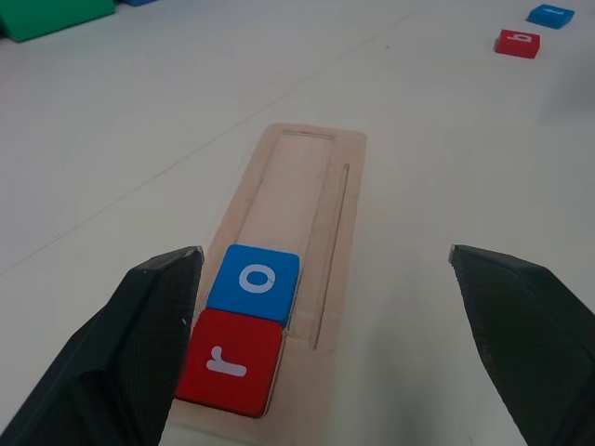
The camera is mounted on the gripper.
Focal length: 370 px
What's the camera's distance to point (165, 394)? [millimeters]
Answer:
About 74 millimetres.
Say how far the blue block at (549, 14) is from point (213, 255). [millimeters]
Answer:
About 401 millimetres.
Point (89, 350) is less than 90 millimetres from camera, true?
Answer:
Yes.
